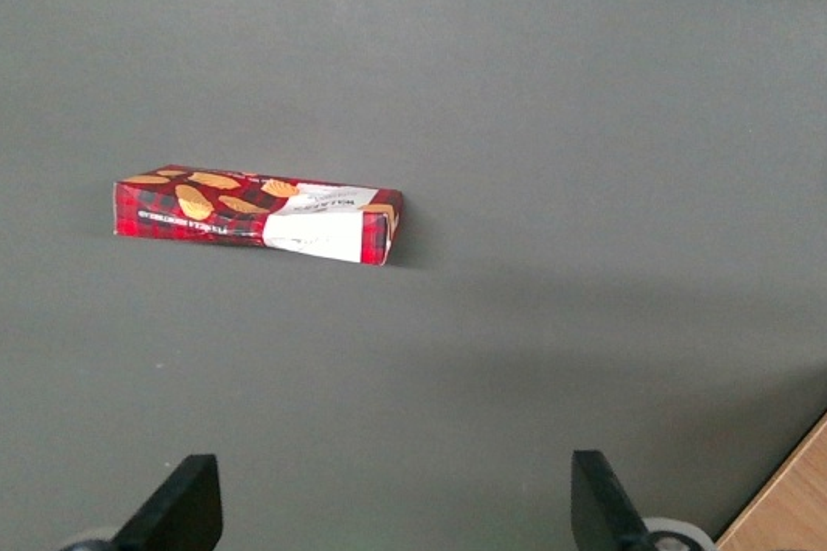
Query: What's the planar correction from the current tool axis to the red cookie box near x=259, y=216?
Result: left 118 millimeters, up 40 millimeters
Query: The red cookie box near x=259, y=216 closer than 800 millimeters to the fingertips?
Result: yes
